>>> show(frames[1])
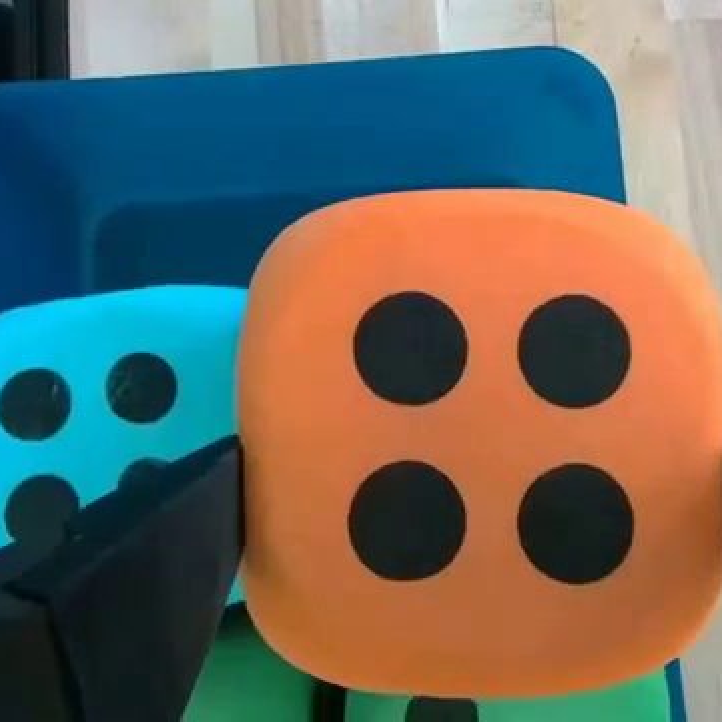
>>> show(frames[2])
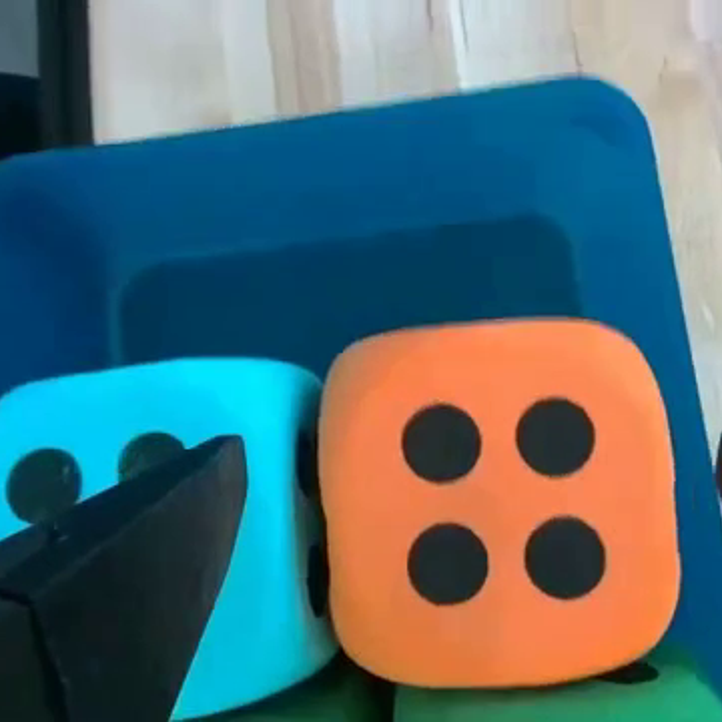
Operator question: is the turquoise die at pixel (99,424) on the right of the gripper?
nope

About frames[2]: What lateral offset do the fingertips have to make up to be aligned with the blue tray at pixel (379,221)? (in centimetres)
left: 3.0

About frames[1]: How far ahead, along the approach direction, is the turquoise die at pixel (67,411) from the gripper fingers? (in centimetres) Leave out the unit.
4.1

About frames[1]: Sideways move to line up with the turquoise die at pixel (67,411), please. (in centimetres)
left: 9.6

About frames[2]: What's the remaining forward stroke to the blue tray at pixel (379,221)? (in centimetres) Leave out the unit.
14.0

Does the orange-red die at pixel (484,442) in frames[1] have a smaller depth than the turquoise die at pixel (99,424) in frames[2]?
yep

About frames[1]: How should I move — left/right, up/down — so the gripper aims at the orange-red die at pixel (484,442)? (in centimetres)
left: 0.3 / up: 1.0

